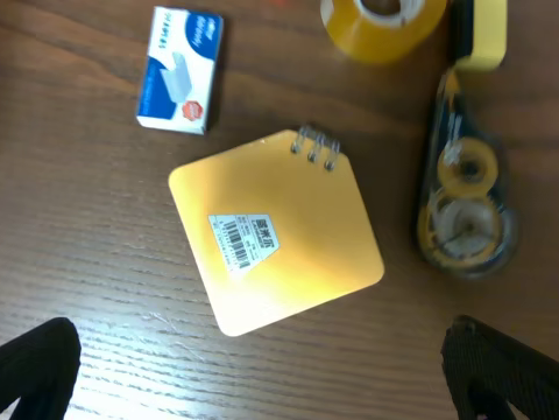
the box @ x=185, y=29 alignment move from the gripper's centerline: 3.2cm left, 7.4cm up
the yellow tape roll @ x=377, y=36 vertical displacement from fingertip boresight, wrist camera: 7.1cm up
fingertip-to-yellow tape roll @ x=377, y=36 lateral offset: 5.5cm right
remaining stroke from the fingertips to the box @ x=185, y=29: 11.4cm
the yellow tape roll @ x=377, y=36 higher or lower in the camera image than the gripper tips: higher
